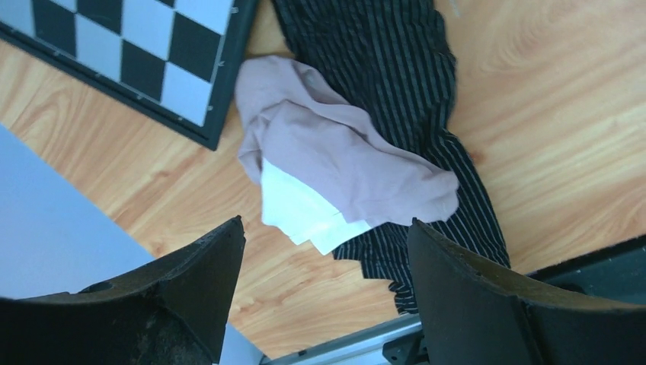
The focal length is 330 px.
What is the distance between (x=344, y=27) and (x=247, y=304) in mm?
321

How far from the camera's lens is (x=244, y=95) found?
24.5cm

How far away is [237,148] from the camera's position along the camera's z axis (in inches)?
10.98

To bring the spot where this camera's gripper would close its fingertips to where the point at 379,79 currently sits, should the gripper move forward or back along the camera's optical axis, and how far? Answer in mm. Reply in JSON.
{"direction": "forward", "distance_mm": 38}

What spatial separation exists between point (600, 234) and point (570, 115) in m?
0.099

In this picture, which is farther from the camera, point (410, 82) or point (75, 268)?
point (75, 268)

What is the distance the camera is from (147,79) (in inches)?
9.54

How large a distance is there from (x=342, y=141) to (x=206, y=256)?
0.141 m

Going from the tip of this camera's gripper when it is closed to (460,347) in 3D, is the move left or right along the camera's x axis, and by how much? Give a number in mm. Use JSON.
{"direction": "right", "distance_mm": 38}

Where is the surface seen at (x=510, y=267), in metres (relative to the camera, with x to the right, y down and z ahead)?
(0.147, 0.066, 0.264)

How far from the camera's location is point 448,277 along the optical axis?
0.099 m

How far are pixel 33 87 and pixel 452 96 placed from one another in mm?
361

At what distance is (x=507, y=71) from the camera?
0.202 m

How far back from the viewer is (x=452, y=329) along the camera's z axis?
9.4 cm

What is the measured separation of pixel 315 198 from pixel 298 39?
117mm

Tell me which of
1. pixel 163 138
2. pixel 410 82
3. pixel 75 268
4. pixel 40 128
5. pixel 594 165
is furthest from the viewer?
pixel 75 268

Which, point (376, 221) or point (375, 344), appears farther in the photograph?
point (375, 344)

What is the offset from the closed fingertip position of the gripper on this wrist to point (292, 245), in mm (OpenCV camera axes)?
(-34, 41, 170)

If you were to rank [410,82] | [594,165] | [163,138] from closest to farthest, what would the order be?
[410,82], [594,165], [163,138]

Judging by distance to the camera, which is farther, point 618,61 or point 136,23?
point 136,23

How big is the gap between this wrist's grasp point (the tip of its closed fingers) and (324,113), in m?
0.095

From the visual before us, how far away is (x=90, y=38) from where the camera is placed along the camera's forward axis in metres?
0.237

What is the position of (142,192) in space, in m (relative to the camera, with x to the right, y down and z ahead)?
(-0.189, 0.006, 0.333)

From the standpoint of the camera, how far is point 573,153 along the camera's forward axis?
0.708ft

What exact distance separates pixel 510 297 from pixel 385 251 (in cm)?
20.8

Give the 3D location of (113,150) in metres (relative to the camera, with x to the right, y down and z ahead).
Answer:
(-0.207, -0.034, 0.315)

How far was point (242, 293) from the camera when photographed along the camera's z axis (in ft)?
1.236
